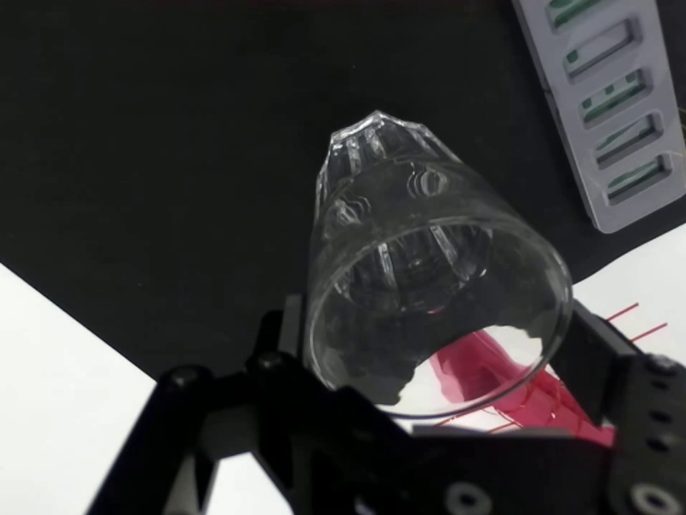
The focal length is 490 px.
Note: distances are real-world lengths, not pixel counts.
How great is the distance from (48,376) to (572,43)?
344 mm

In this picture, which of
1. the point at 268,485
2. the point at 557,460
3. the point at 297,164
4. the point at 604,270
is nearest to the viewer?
the point at 557,460

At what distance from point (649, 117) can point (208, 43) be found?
0.207 metres

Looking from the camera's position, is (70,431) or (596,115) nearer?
(596,115)

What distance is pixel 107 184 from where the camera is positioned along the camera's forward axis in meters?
0.238

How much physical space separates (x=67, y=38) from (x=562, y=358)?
8.86 inches

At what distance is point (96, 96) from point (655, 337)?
1.181ft

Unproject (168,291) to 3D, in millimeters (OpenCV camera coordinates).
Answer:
(-99, 19, 276)

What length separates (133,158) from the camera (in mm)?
231

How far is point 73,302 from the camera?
27.5cm

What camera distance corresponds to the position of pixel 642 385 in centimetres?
10.2

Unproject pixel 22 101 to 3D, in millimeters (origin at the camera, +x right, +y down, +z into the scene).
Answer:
(-142, -69, 213)

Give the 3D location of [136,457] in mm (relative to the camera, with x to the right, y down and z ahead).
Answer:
(-36, 35, 85)

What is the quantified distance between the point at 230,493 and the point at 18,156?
29.7cm

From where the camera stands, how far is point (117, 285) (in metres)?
0.271

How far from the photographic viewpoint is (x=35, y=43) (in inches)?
7.91

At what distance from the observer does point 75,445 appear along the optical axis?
0.344 meters

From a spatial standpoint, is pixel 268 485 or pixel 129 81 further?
pixel 268 485

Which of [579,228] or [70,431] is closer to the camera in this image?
[579,228]

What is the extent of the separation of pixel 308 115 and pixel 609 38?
0.442 feet

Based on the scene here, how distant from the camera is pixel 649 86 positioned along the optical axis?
8.91 inches

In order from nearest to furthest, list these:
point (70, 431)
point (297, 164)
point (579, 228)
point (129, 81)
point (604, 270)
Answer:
point (129, 81) → point (297, 164) → point (579, 228) → point (604, 270) → point (70, 431)

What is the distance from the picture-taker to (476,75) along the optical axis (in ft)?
0.733
